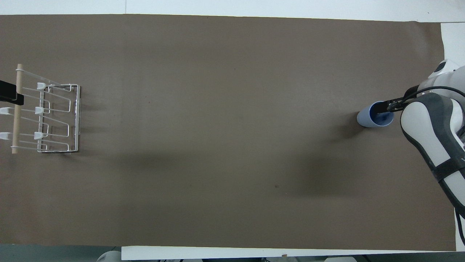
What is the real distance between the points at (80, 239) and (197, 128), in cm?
52.7
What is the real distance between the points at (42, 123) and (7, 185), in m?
0.231
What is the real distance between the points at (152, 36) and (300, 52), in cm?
53.1
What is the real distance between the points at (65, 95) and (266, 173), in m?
0.740
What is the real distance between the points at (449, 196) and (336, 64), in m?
0.581
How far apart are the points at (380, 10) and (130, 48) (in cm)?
90.6
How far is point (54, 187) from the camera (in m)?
0.835
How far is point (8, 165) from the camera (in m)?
0.836
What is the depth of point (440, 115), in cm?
43.7
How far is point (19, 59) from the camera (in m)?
0.880
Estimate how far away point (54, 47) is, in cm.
88.1
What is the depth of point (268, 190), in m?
0.838
